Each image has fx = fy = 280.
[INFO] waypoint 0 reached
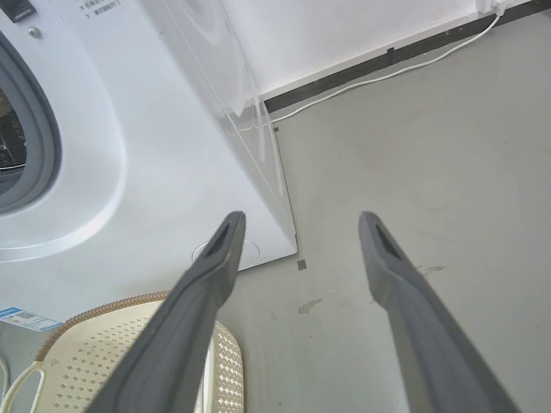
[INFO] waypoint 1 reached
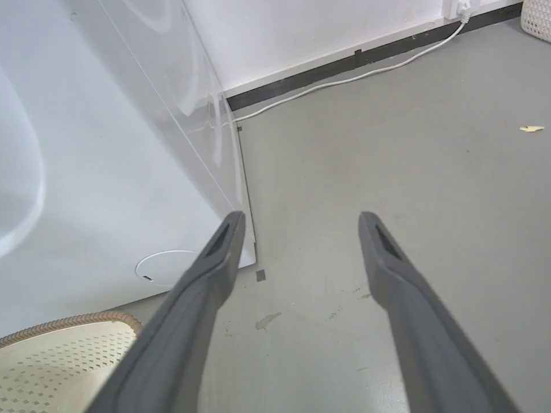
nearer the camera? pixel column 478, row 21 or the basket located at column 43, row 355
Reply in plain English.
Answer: Comparing pixel column 478, row 21 and the basket located at column 43, row 355, the smaller distance from the camera belongs to the basket located at column 43, row 355.
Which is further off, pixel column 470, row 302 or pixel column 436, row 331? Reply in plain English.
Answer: Of pixel column 470, row 302 and pixel column 436, row 331, the one with the larger depth is pixel column 470, row 302.
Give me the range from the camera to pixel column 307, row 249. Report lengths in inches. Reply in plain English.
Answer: Measured from the camera, pixel column 307, row 249 is 20.1 inches away.
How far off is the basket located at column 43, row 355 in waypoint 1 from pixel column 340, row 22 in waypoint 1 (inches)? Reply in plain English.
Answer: The segment joining pixel column 340, row 22 in waypoint 1 and the basket located at column 43, row 355 in waypoint 1 has a length of 35.5 inches.
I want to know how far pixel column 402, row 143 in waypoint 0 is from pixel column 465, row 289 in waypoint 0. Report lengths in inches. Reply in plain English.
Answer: The distance of pixel column 402, row 143 in waypoint 0 from pixel column 465, row 289 in waypoint 0 is about 13.5 inches.
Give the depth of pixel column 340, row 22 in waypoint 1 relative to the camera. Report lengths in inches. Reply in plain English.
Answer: The estimated depth of pixel column 340, row 22 in waypoint 1 from the camera is 27.6 inches.
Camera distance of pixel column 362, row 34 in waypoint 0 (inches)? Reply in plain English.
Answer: The depth of pixel column 362, row 34 in waypoint 0 is 28.9 inches.
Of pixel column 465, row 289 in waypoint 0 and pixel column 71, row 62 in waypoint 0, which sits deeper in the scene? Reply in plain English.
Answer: Comparing how far pixel column 465, row 289 in waypoint 0 and pixel column 71, row 62 in waypoint 0 are from the camera, the farther is pixel column 465, row 289 in waypoint 0.
